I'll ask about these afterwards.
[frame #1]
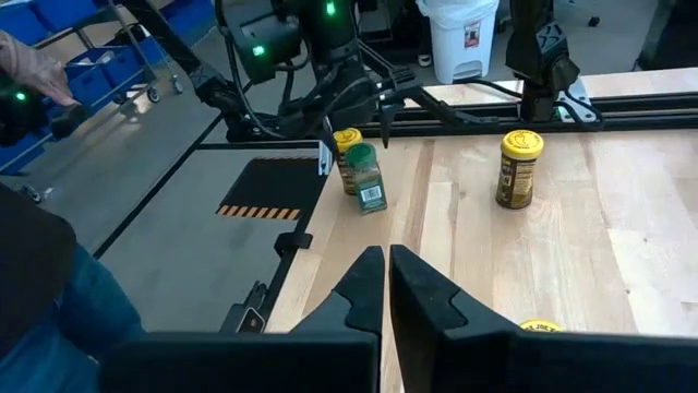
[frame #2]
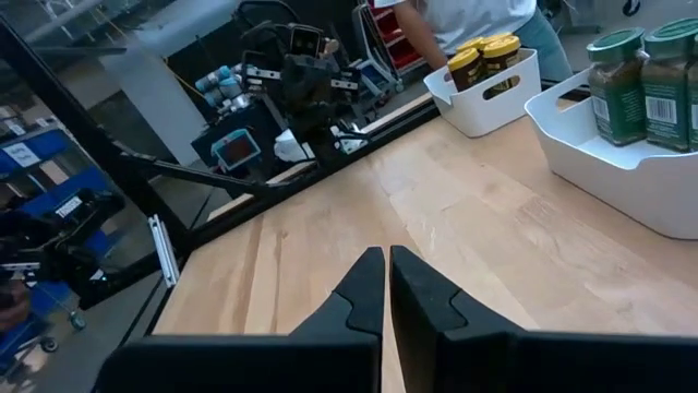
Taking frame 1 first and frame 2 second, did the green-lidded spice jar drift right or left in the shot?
right
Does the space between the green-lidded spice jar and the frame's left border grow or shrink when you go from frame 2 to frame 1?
shrink
